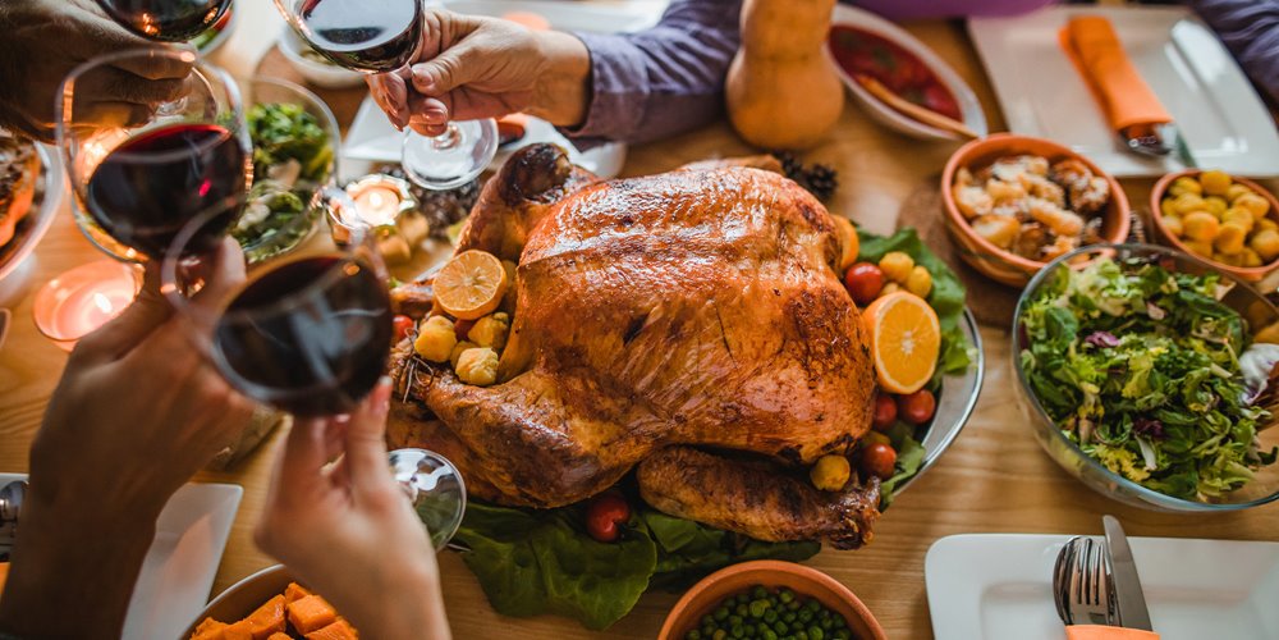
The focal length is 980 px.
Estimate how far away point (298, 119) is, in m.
0.848
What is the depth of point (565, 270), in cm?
63.2
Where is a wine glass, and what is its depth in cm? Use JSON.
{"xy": [308, 339], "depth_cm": 43.7}
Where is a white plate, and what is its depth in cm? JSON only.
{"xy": [388, 144], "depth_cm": 84.0}
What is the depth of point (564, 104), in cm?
79.2
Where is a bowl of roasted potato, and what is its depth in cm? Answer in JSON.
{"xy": [1027, 205], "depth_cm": 80.6}
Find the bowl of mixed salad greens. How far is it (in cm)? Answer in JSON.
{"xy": [285, 167], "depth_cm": 82.4}
